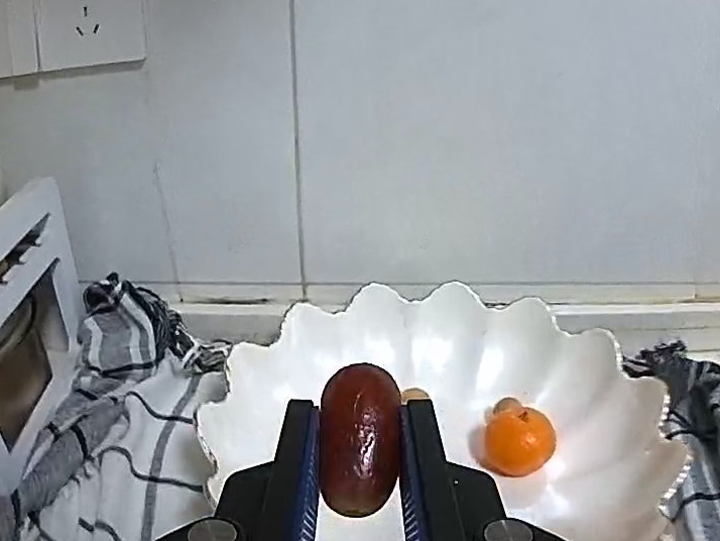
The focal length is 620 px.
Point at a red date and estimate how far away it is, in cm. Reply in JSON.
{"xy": [362, 395], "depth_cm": 12.0}
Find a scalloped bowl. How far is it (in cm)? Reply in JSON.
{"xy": [608, 477], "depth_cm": 35.1}
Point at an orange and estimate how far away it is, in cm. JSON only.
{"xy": [518, 440], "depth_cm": 36.6}
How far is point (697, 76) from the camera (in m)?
0.405
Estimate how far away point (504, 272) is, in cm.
48.7
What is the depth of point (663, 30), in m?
0.391
